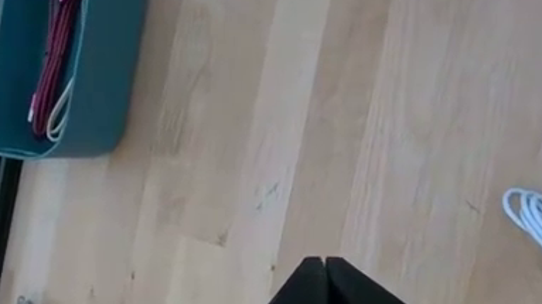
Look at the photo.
Find the depth of pixel (200, 157).
Answer: About 39.9 cm.
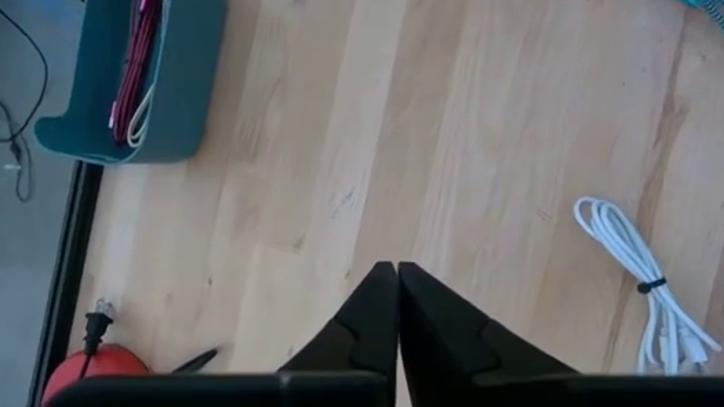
Find the depth of pixel (226, 181).
Answer: About 41.1 cm.
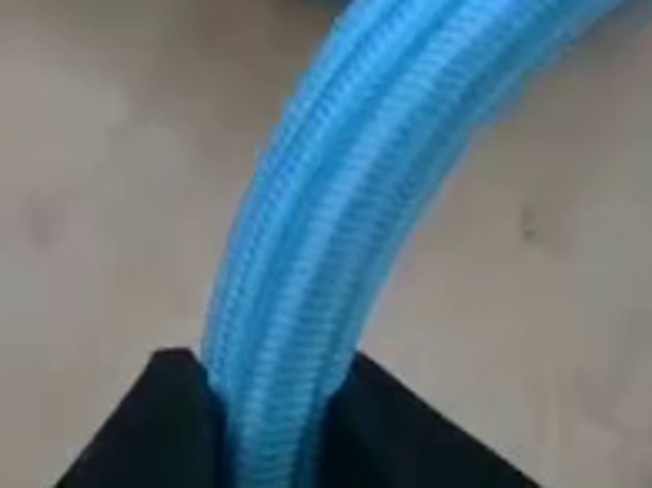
Find the depth of pixel (429, 432).
Answer: About 8.9 cm.
